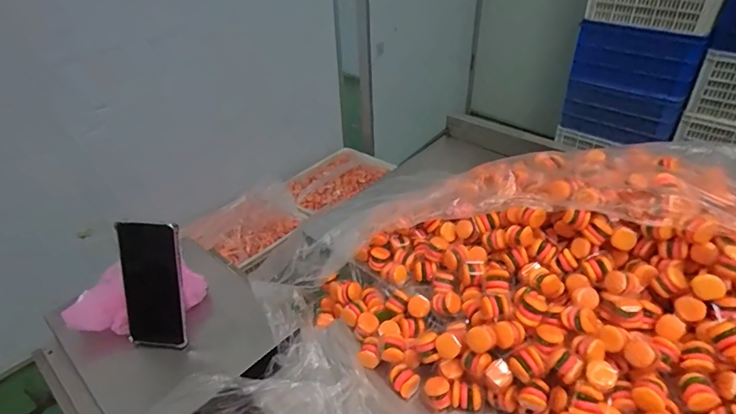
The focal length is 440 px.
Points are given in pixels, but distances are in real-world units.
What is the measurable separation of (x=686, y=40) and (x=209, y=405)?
205.0cm

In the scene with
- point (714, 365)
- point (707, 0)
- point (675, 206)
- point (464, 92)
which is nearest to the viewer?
point (714, 365)

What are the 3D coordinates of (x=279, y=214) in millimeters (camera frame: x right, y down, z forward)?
(-335, 30, 1681)

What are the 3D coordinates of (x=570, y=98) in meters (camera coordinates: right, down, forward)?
(0.963, -0.514, 2.100)

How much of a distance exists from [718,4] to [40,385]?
2.62m

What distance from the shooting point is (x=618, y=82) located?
1.94 meters

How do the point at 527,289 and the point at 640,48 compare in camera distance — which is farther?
the point at 640,48

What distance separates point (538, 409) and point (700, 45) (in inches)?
72.12

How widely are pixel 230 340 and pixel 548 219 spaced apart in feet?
1.57

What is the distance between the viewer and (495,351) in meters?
0.52

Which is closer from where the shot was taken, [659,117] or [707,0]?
[707,0]

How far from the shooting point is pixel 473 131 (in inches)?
38.72

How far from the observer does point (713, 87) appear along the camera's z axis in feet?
5.66

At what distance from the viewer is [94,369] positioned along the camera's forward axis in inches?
23.29

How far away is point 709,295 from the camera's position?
1.643 ft

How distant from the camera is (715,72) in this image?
170.1 cm

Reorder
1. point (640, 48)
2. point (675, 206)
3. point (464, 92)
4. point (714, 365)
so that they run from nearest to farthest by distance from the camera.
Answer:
point (714, 365) < point (675, 206) < point (640, 48) < point (464, 92)

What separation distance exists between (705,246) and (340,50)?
5.489 ft

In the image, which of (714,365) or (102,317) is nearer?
(714,365)

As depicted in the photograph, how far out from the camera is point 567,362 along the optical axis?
18.59 inches

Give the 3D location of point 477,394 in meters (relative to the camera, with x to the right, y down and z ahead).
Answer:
(0.128, 0.218, 0.514)

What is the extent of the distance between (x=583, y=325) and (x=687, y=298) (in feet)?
0.42

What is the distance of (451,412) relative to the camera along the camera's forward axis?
523 mm
